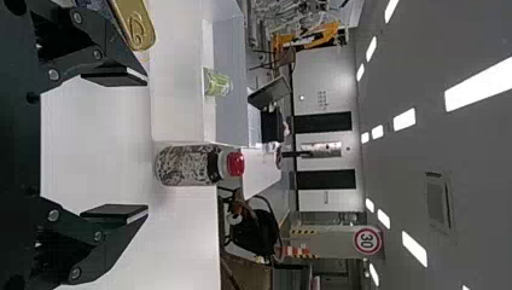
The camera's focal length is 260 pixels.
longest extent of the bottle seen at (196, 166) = 13.9 cm
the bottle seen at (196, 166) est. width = 6.0 cm
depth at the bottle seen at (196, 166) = 38.8 cm
